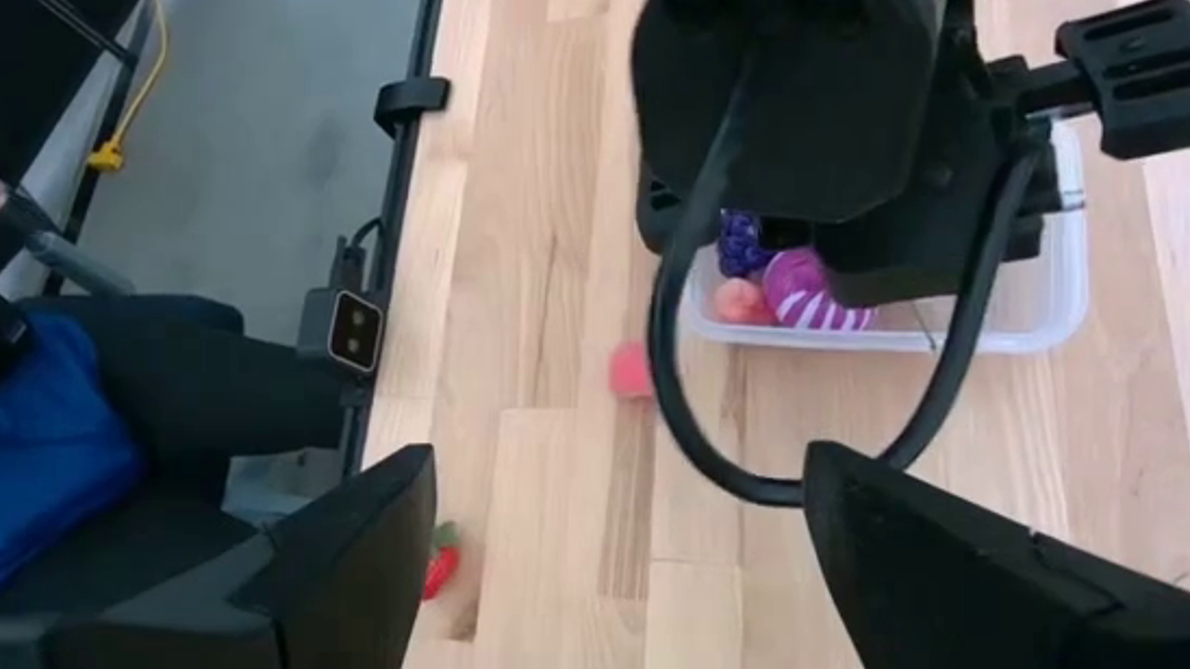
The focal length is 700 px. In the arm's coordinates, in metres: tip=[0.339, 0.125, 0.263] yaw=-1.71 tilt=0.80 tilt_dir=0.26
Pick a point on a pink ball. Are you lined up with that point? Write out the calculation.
Pink ball: at (800, 300)
Spot straight below the gripper: (773, 569)
Offset right in the picture ≈ 0.029 m
Offset up in the picture ≈ 0.117 m
Picture right, in the arm's axes = (cos(yaw), sin(yaw)) = (cos(-1.71), sin(-1.71)) = (-0.139, -0.990)
Picture up, in the arm's axes = (-sin(yaw), cos(yaw)) = (0.990, -0.139)
Move = offset right * picture right + offset up * picture up = 0.029 * (-0.139, -0.990) + 0.117 * (0.990, -0.139) = (0.112, -0.045) m
New position = tip + move = (0.339, 0.125) + (0.112, -0.045) = (0.451, 0.080) m
Distance to move = sqrt(0.112^2 + (-0.045)^2) = 0.121 m
Lined up (within 0.02 m)? 0.121 >= 0.02, so no
